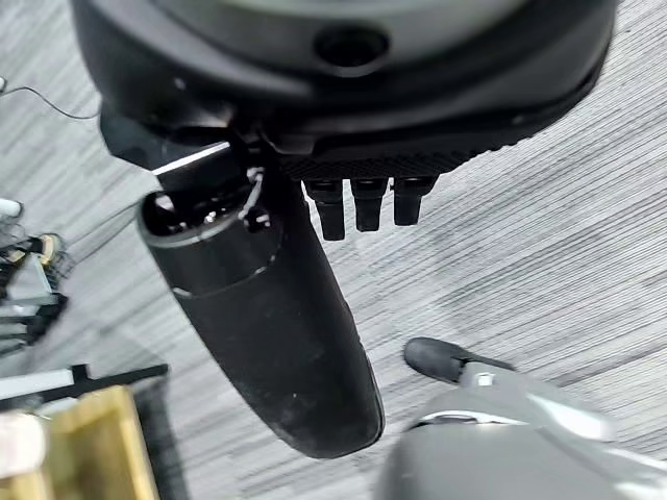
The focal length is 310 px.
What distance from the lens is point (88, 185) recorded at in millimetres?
1006

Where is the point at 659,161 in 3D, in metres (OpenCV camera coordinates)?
(0.514, -0.154, 0.488)

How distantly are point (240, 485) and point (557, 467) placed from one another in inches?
30.48

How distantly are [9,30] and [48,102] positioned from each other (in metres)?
0.671

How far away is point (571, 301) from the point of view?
1.701 ft

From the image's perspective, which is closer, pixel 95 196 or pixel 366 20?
pixel 366 20

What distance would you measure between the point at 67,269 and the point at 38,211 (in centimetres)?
31.4

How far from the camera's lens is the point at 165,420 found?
787 millimetres

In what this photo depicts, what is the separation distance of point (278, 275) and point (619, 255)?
63.9cm

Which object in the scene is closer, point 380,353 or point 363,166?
point 363,166

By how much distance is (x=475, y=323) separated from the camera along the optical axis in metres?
0.562

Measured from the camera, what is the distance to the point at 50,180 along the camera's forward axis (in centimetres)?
111.0

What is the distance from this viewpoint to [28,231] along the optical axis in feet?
3.714

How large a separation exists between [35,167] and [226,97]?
1.592m

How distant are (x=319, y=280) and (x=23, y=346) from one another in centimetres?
137.5

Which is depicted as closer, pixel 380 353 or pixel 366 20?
pixel 366 20

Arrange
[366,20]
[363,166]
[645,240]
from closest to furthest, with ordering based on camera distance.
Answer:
[366,20], [363,166], [645,240]

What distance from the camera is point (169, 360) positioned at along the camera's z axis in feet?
2.628

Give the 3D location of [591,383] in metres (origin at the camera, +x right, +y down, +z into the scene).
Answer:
(0.413, 0.197, 0.500)

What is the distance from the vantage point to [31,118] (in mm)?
1235

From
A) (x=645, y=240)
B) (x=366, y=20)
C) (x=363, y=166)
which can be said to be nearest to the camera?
(x=366, y=20)

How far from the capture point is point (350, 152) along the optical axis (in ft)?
0.200

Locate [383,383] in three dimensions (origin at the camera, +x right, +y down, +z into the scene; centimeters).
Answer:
(9.9, 23.9, 60.9)
